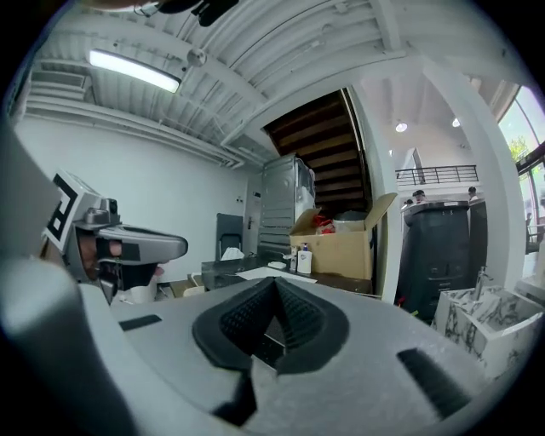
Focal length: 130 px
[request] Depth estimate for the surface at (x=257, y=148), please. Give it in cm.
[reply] approx. 248.8 cm
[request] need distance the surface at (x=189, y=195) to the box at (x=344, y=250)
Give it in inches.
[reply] approx. 99.9 in
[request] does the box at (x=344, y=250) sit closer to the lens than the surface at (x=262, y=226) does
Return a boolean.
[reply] true
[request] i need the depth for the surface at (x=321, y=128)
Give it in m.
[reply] approx. 1.567 m
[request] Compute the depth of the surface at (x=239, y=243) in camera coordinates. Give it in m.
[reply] approx. 2.723 m
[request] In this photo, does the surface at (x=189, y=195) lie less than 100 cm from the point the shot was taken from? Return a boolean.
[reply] false
